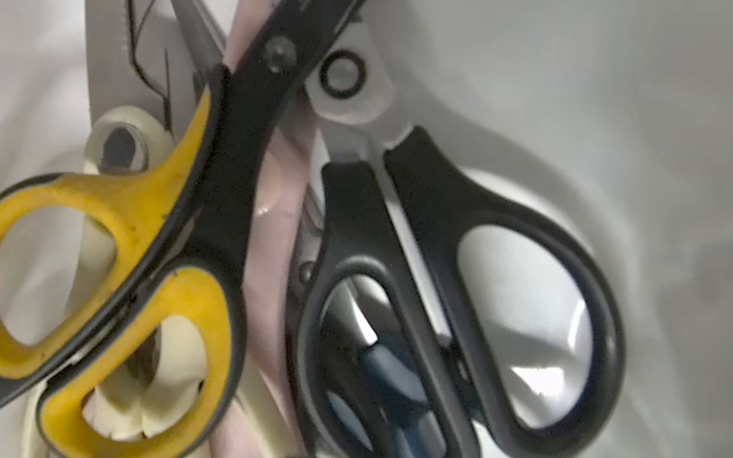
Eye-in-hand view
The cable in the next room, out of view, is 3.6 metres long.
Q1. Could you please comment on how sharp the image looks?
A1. The image looks somewhat soft and blurry, with little fine detail.

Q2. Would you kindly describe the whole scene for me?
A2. Several pairs of scissors are piled together on a pale surface. One on the left has yellow and black handles, and another to its right has black handles. Cream-coloured handles and a long pink item are partly visible among them.

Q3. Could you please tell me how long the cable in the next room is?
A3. The cable in the next room is 3.6 metres long.

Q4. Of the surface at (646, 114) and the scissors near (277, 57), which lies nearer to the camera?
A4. the scissors near (277, 57)

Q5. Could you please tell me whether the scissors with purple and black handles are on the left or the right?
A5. Left, but they're yellow and black.

